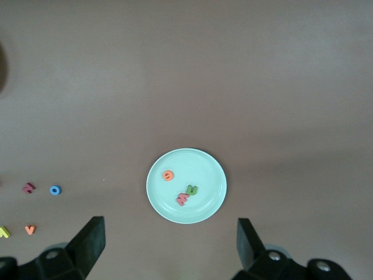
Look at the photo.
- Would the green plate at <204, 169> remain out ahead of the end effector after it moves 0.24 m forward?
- Yes.
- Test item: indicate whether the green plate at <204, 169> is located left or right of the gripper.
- Right, that's it.
